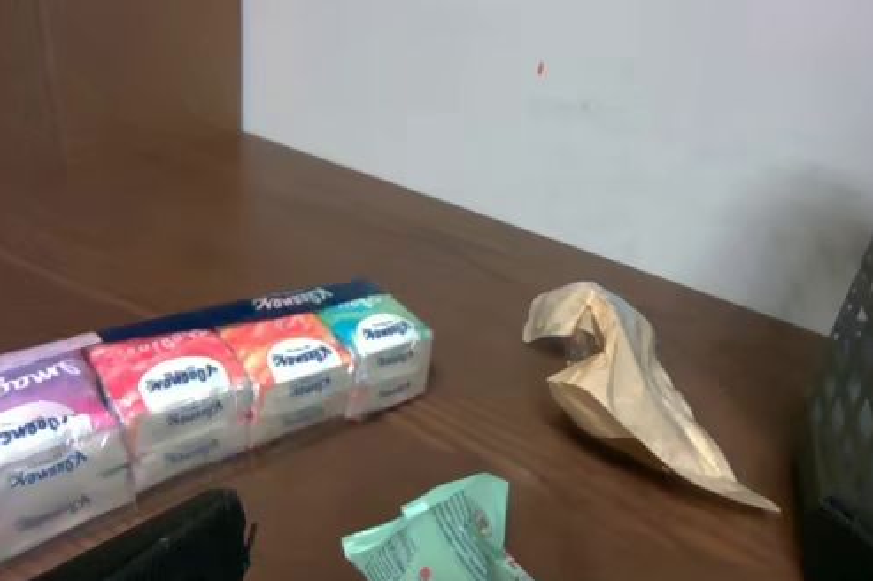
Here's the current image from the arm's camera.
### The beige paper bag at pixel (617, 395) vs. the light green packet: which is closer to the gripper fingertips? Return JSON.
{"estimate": "light green packet"}

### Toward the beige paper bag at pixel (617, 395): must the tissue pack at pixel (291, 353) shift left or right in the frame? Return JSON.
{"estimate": "right"}

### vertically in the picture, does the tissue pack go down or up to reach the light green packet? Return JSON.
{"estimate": "down"}

